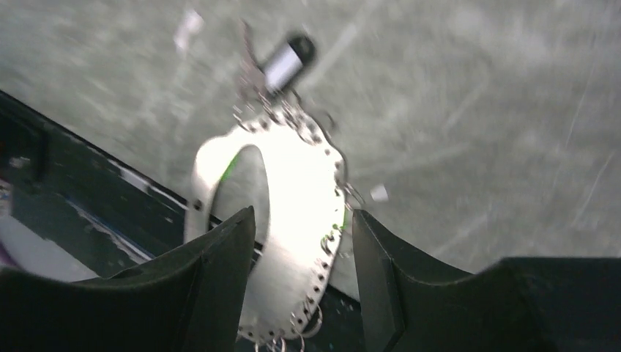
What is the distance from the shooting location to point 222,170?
9.11 inches

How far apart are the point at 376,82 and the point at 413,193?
0.220 feet

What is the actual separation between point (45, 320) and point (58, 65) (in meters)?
0.343

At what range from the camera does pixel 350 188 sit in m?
0.197

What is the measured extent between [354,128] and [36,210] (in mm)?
351

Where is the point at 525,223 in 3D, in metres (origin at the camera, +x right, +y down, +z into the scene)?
(0.108, 0.025, 0.163)

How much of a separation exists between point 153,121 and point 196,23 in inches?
3.31

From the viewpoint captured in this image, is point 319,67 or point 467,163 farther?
point 319,67

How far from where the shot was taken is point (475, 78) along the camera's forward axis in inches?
6.38

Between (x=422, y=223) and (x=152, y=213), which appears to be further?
(x=152, y=213)

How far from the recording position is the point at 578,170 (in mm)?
151

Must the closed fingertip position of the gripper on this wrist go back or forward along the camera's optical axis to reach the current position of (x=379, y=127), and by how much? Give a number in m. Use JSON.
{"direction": "forward", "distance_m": 0.035}

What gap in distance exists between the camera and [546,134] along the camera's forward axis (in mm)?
154

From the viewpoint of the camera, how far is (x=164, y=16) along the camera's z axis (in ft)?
0.762

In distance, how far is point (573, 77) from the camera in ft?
0.481

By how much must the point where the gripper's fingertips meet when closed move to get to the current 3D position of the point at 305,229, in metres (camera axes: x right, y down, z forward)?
(-0.001, 0.018, 0.064)

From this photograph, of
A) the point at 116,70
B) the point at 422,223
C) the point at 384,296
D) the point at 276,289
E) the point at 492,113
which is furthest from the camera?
the point at 116,70

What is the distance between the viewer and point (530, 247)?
0.164m

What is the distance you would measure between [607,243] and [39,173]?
449 mm

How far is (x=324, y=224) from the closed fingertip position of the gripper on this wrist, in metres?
0.061

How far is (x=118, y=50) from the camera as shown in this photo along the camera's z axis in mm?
255

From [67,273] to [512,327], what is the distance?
16.36 inches

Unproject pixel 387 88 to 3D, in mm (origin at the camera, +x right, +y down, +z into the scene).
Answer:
(40, -49, 180)

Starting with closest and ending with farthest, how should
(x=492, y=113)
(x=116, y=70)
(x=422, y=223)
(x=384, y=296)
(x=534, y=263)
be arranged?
1. (x=534, y=263)
2. (x=384, y=296)
3. (x=492, y=113)
4. (x=422, y=223)
5. (x=116, y=70)

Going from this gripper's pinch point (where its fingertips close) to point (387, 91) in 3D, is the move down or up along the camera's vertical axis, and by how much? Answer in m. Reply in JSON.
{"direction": "up", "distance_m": 0.066}

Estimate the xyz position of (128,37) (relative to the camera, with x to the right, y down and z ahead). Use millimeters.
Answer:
(-149, -108, 249)

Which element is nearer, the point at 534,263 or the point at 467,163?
the point at 534,263
